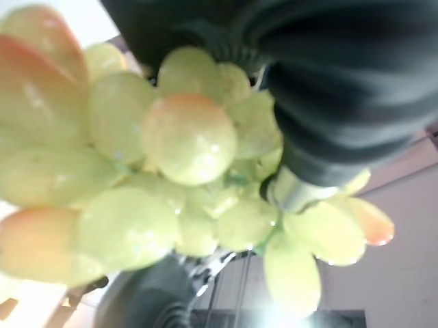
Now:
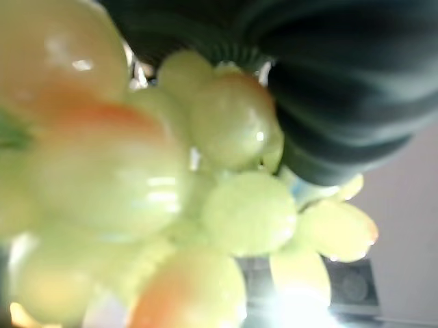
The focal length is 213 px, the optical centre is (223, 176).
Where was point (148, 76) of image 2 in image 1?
on the gripper
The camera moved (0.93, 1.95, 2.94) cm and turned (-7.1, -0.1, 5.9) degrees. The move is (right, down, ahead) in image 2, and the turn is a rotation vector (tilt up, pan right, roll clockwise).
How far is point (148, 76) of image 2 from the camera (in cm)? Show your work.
Match in image 1: it moves with the camera, so can't triangulate
Estimated depth ≈ 8.5 cm
